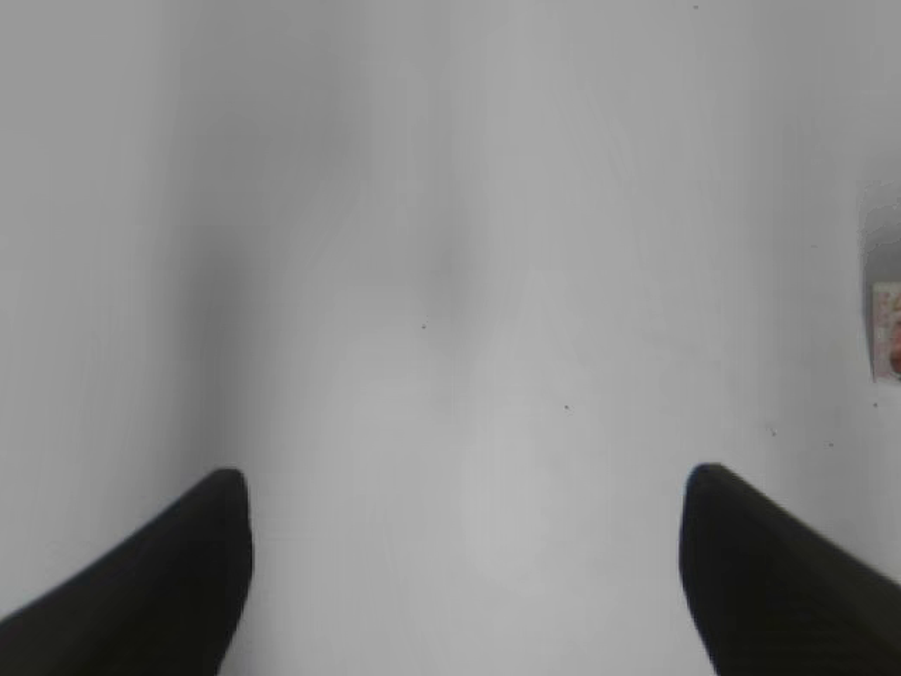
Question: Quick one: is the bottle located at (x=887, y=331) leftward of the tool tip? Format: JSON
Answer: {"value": false}

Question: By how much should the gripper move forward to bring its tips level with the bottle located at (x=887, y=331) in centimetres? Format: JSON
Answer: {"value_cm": 22.2}

